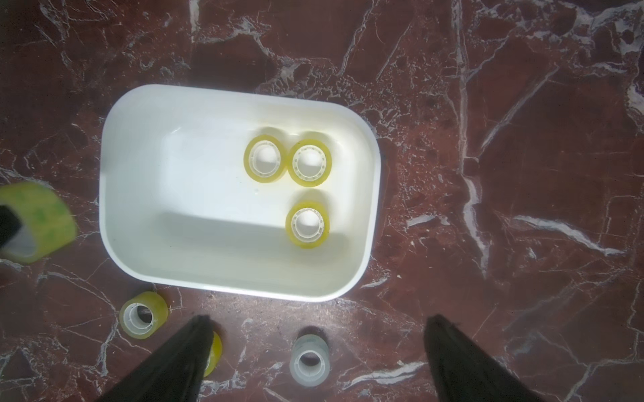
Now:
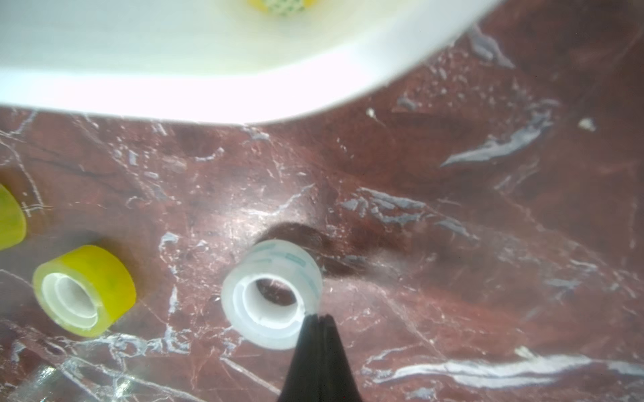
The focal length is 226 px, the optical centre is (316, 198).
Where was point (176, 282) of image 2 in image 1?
[246, 344]
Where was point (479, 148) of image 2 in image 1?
[370, 283]
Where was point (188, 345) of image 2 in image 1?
[245, 382]
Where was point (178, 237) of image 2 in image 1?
[253, 320]
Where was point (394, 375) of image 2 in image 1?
[351, 383]
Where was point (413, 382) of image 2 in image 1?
[359, 386]
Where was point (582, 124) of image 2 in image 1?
[397, 276]
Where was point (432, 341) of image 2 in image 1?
[365, 362]
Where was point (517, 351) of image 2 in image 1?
[397, 362]
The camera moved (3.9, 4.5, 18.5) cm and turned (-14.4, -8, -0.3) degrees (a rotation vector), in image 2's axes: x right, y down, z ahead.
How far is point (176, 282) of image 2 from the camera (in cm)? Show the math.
Match in image 1: (246, 344)
Lens distortion: small, but non-square pixels can throw off triangulation
Estimated depth ≈ 13.5 cm
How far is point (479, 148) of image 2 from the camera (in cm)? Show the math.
Match in image 1: (370, 283)
Lens distortion: small
Without the rotation = (370, 283) rotated by (14.4, 8, 0.3) degrees = (400, 225)
Shift in x = 400 − 479 = -79 px
Pixels from centre = 400 − 316 = 84 px
Depth = (focal length × move right − pixels from centre × move ahead) ÷ shift = (226 × 3.9 − 84 × 18.5) ÷ (-79) = (881.4 − 1554) ÷ (-79) = -672.6 ÷ (-79) = 8.5 cm
